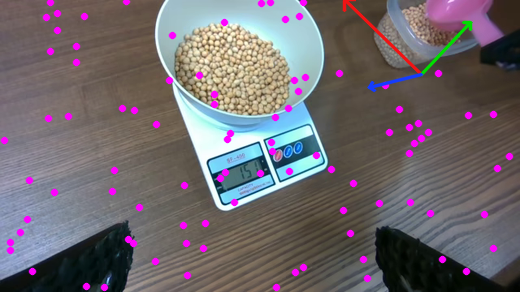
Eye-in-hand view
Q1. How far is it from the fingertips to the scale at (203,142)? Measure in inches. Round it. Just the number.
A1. 9

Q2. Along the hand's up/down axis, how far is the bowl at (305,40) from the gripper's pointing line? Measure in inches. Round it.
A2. up 2

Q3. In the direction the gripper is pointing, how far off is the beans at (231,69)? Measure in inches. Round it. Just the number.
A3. 9

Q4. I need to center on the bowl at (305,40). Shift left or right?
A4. right

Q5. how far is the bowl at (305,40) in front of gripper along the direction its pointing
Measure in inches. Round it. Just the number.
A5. 10

